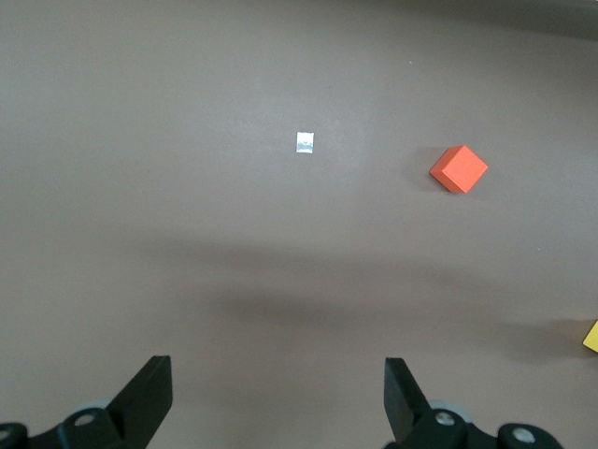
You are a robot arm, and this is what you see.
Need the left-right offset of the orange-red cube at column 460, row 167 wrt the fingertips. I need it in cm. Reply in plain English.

To line the gripper up with the orange-red cube at column 460, row 167, it needs to move 23.2 cm right.

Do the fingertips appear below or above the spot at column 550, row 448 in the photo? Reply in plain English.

In the photo, the fingertips are above the spot at column 550, row 448.

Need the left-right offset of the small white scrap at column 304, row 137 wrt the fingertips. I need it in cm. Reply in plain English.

To line the gripper up with the small white scrap at column 304, row 137, it needs to move 1.3 cm right.

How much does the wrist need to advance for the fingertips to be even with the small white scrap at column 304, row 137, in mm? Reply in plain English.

Ignoring sideways offset, the small white scrap at column 304, row 137 is ahead of the fingertips along the gripper's axis by 393 mm.

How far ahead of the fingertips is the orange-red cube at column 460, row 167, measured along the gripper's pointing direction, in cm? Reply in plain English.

Looking down the gripper's axis, the fingertips are behind the orange-red cube at column 460, row 167 by 35.6 cm.

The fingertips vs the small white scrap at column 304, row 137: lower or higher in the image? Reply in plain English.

In the image, the fingertips appear lower than the small white scrap at column 304, row 137.

